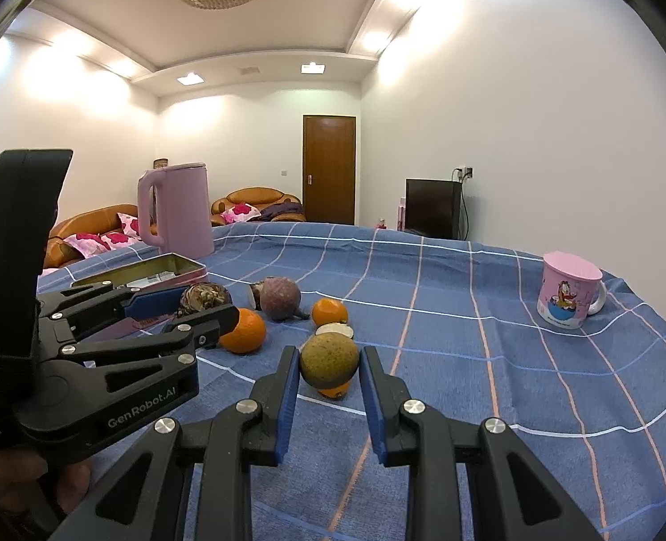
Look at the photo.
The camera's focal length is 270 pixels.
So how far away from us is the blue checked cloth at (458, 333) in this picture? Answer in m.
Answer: 0.273 m
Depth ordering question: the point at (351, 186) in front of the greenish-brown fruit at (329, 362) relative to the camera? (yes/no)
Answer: no
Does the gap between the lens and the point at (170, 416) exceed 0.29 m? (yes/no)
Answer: no
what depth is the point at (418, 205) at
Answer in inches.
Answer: 78.9 in
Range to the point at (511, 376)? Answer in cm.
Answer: 19.4 cm
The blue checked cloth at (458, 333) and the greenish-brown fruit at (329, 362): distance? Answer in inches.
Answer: 8.7 in
